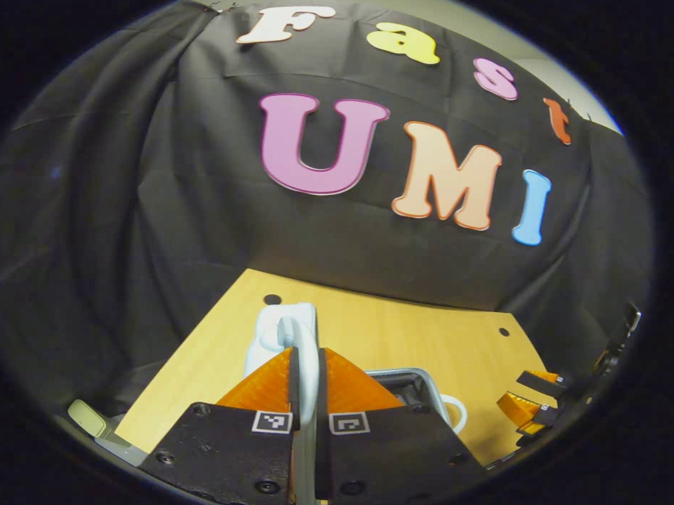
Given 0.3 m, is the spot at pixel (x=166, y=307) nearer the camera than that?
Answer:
no
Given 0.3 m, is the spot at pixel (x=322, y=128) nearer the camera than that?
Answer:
no
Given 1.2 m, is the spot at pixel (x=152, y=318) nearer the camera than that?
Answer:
yes
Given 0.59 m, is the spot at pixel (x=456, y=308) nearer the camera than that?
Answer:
no
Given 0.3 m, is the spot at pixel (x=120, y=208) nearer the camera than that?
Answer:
no
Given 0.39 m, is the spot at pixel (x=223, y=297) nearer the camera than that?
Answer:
no
